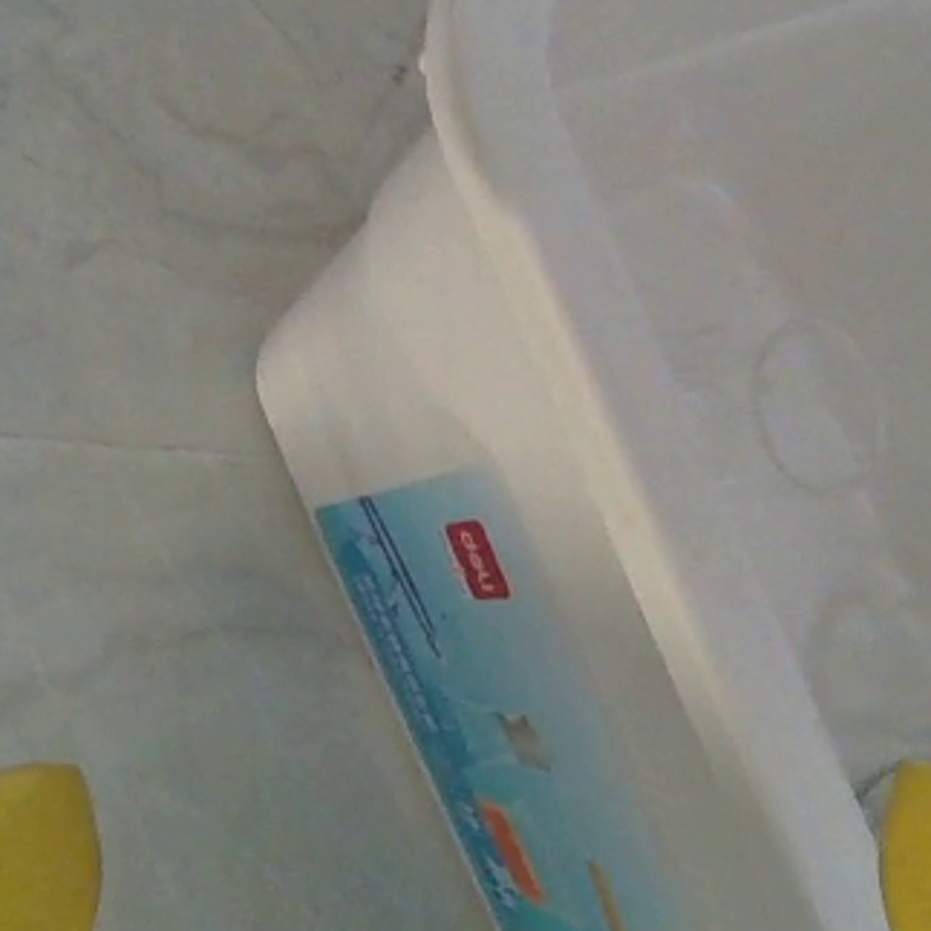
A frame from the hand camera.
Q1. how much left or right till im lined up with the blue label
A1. 1.0 cm left

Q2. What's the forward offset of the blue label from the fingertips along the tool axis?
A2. ~12.1 cm

